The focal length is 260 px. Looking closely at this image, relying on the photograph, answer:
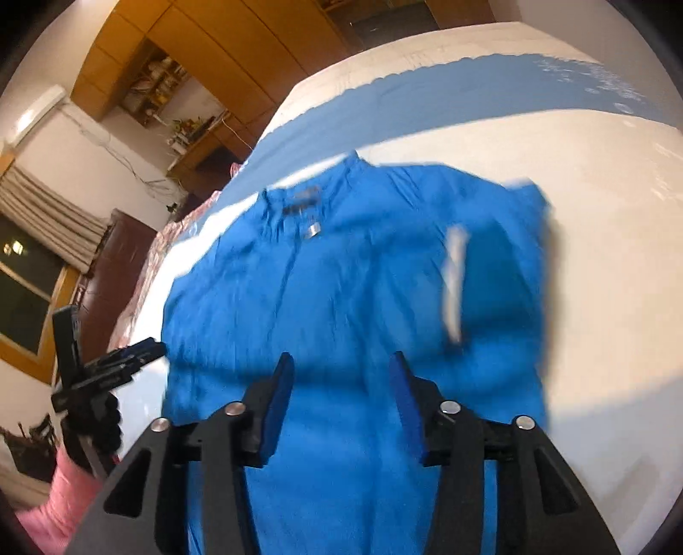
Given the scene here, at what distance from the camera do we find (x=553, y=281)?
0.161 m

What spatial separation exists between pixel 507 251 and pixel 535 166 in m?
0.152

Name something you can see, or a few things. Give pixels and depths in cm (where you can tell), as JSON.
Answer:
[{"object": "jacket", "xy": [342, 290], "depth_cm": 22.5}, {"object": "pink sleeve", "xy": [56, 504]}]

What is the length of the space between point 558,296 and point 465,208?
0.352 feet

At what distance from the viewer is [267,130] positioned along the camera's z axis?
64.9cm

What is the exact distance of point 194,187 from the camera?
242.9 centimetres

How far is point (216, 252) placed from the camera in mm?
373

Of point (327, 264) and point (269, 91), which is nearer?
point (327, 264)

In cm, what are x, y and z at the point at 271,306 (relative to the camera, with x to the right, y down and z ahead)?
(-7.0, 1.7, 26.1)

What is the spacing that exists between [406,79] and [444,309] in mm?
532

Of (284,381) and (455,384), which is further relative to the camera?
(455,384)

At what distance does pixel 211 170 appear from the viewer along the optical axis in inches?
89.31

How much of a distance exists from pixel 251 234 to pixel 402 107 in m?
0.330

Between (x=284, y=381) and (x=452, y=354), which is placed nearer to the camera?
(x=284, y=381)

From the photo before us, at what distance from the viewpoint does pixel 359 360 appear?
0.607ft

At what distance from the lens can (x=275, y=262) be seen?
29.0 centimetres

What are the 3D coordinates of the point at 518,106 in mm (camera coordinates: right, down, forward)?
(257, -266, 243)

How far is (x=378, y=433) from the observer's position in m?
0.148
